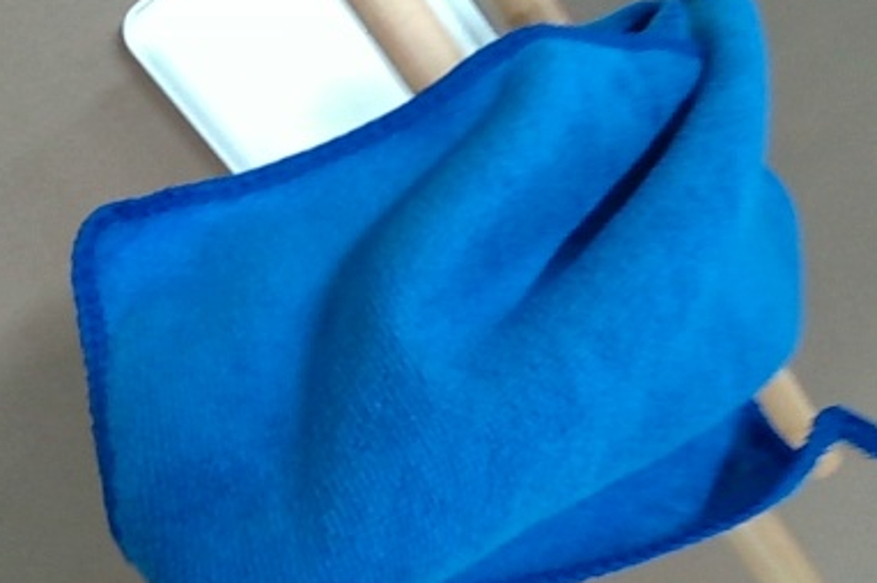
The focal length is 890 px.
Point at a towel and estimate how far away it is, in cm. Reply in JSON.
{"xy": [428, 368], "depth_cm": 13.8}
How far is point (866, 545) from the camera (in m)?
0.408
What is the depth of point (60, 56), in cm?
29.4
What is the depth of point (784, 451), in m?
0.177
